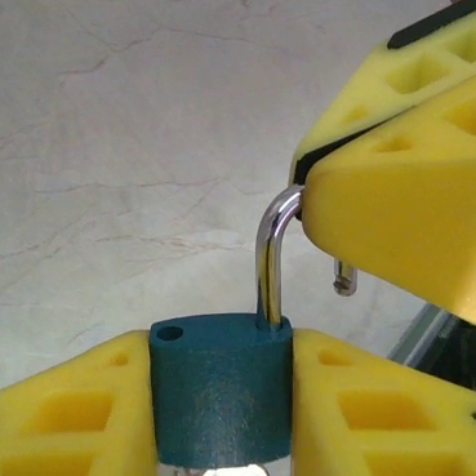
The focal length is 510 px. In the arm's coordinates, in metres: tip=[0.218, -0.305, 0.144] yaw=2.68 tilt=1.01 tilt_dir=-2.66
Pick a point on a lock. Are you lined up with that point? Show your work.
Lock: pixel (222, 365)
Where the gripper would land if lowered vertically: (224, 362)
Error right in the picture: about -0.008 m
Error up in the picture: about 0.000 m
Picture right, in the arm's axes = (cos(yaw), sin(yaw)) = (cos(2.68), sin(2.68)) = (-0.895, 0.445)
Picture up, in the arm's axes = (-sin(yaw), cos(yaw)) = (-0.445, -0.895)
Move = error right * picture right + error up * picture up = -0.008 * (-0.895, 0.445) + 0.000 * (-0.445, -0.895) = (0.007, -0.004) m
Goal = tip + move = (0.218, -0.305) + (0.007, -0.004) = (0.225, -0.309) m
Distance to move = sqrt(0.007^2 + (-0.004)^2) = 0.008 m
Lined up (within 0.02 m)? 0.008 < 0.02, so yes
